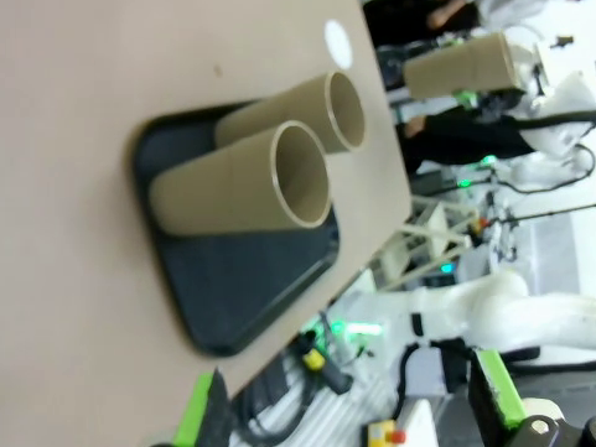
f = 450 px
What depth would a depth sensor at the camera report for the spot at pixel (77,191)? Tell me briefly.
355 mm, roughly.

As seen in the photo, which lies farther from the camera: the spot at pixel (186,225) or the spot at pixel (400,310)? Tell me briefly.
The spot at pixel (400,310), I'd say.

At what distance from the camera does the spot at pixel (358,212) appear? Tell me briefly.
The camera is 805 mm from the spot at pixel (358,212).

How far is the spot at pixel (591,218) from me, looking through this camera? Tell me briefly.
About 2543 mm.

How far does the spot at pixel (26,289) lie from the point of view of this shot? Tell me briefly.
306 mm or so.

